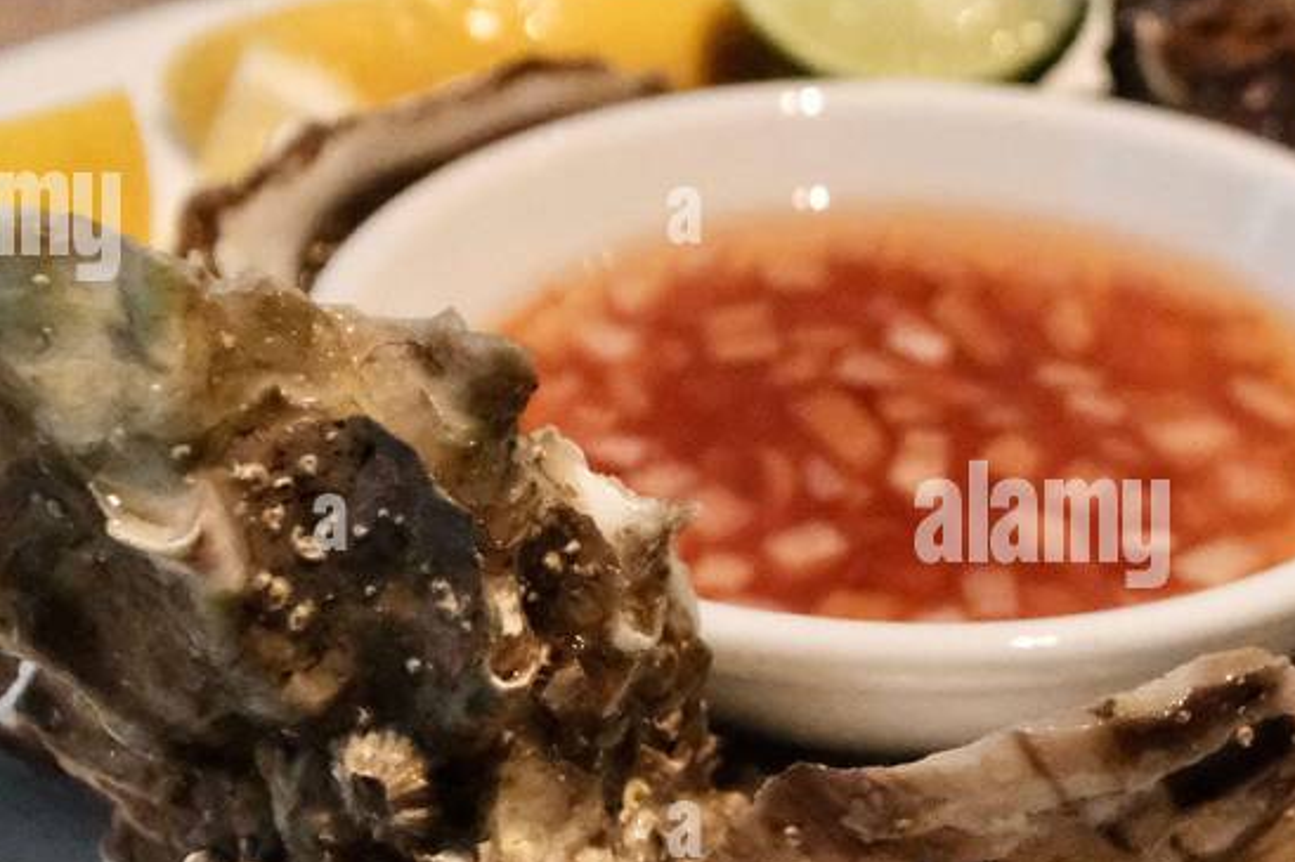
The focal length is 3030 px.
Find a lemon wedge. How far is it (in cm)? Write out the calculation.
Pixel: (457, 34)
Endpoints: (168, 64), (726, 3)
Apparent span = sqrt((726 - 168)^2 + (64 - 3)^2) = 561 px
Physical span ≈ 5.3 cm
Distance = focal length * physical span / apparent span = 3030 * 5.3 / 561 = 28.6 cm
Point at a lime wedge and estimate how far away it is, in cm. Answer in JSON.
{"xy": [901, 12], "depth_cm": 29.8}
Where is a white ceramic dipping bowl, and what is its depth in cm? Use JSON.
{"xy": [1019, 173], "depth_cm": 27.4}
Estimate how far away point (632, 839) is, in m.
0.187
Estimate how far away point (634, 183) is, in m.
0.264
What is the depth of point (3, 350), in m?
0.168
